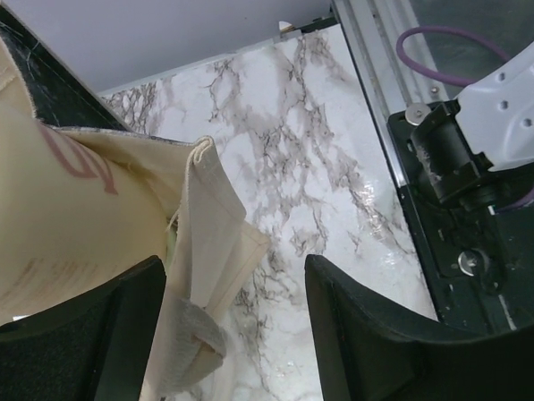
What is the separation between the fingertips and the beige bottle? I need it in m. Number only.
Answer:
0.069
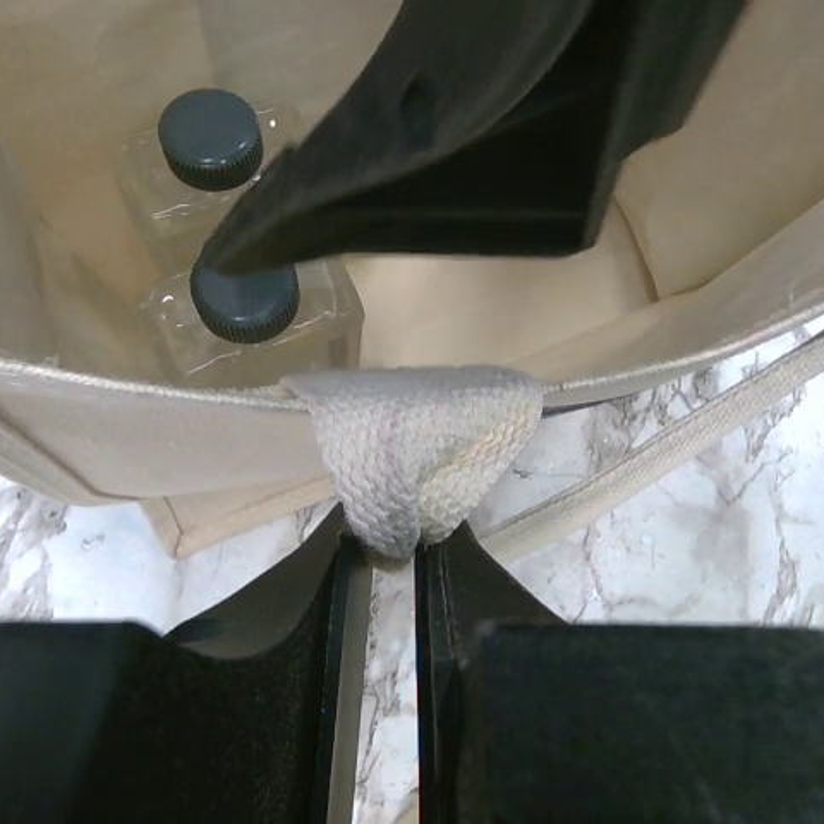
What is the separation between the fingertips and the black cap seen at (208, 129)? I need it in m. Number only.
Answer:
0.168
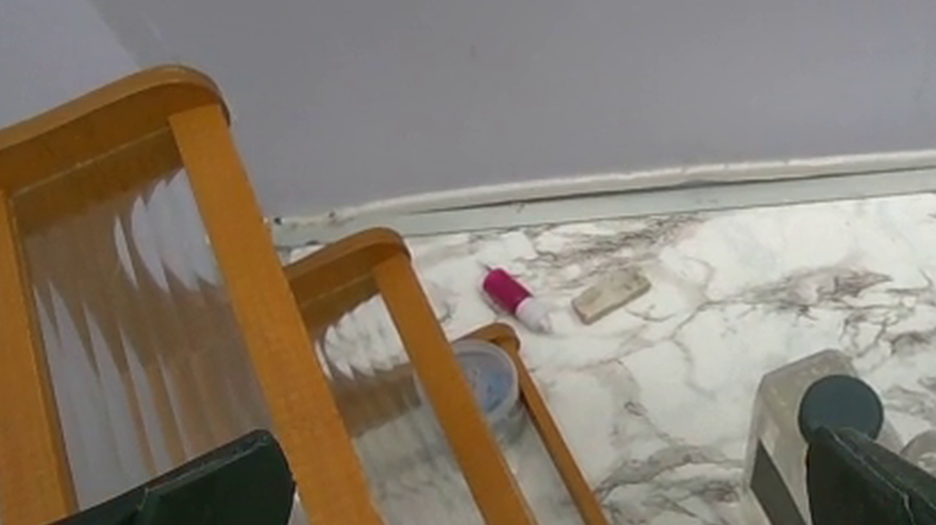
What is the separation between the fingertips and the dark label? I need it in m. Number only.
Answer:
0.334
